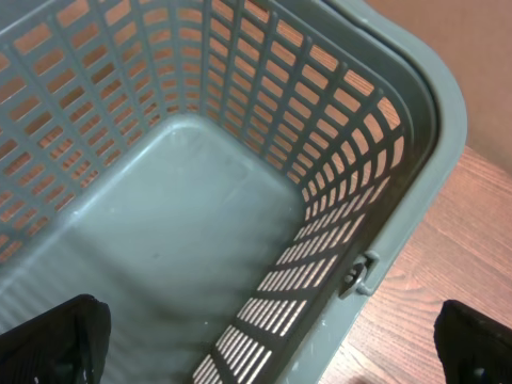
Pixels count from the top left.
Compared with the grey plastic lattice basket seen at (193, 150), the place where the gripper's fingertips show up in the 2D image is lower.
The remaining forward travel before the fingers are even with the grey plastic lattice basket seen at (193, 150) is 37.5 cm.
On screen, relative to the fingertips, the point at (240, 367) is lower.
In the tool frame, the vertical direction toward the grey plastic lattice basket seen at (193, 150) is down.
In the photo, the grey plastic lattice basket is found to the left of the gripper.
